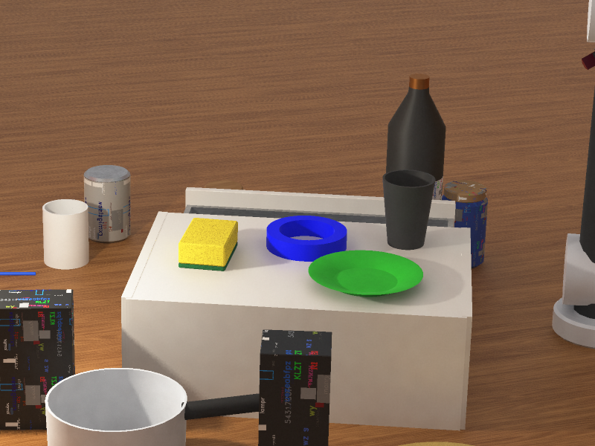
<question>what is distance of the cup @ column 407, row 207 to the camera
Give it in feet. Round it. Digits only.</question>
<answer>8</answer>
<question>Is the mug @ column 65, row 233 in front of the plate @ column 365, row 273, as seen from the camera? Answer yes or no.</question>
<answer>no</answer>
<question>What's the depth of the sponge @ column 208, row 244 in this frame, in feet? Round it. Digits only.</question>
<answer>8</answer>
<question>Checking: how far is pixel column 439, row 380 from my camera right now, in feet? Round it. Digits only.</question>
<answer>7</answer>
<question>Which is nearer to the camera, would you say: pixel column 464, row 427 or pixel column 120, row 237?</question>
<answer>pixel column 464, row 427</answer>
